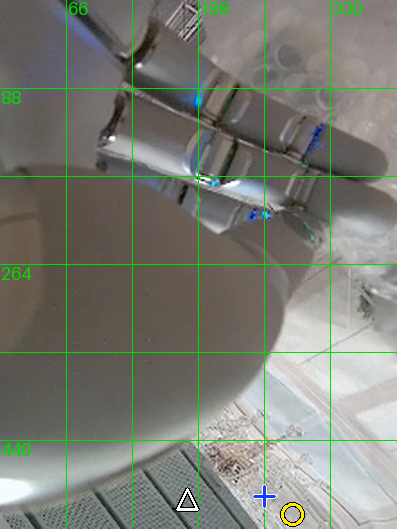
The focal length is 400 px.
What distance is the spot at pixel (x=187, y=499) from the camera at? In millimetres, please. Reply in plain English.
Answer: It's 1652 mm away.
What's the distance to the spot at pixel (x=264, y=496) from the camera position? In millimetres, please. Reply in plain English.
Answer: 832 mm.
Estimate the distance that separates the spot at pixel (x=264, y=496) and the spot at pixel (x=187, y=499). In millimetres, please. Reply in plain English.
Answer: approx 938 mm
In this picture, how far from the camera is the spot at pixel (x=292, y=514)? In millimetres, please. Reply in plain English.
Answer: The depth is 823 mm.
